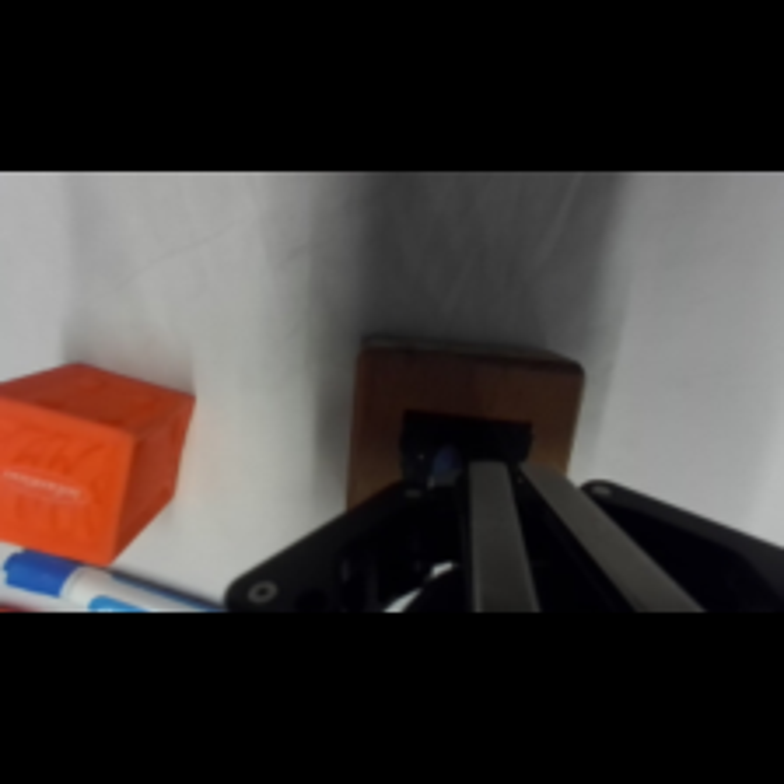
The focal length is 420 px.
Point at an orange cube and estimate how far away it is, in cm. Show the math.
Position in the image: (89, 456)
Edge pixels: (61, 553), (103, 372)
Size in the image = √((103 - 61)² + (553 - 372)²) = 186 px
Physical size ≈ 7.3 cm
Distance = focal length · physical size / size in the image = 420 · 7.3 / 186 = 16.5 cm
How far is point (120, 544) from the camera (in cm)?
16.4
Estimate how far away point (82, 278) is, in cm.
18.2
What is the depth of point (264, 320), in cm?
18.9
